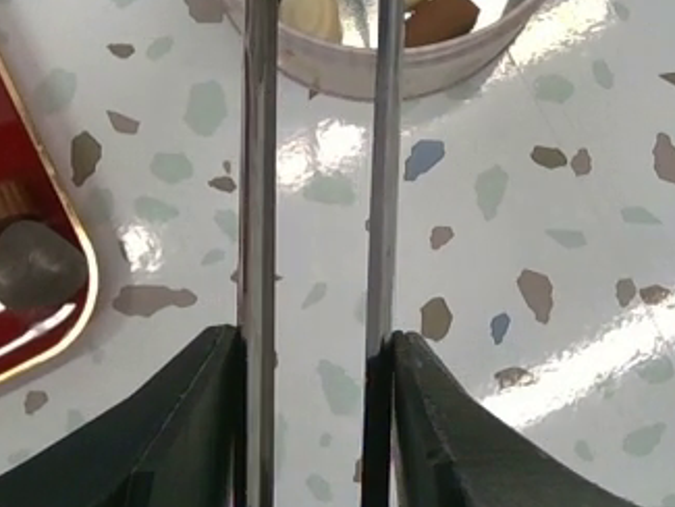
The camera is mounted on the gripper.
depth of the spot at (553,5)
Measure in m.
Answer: 0.305 m.
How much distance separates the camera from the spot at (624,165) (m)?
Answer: 0.304 m.
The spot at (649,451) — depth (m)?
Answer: 0.302 m.
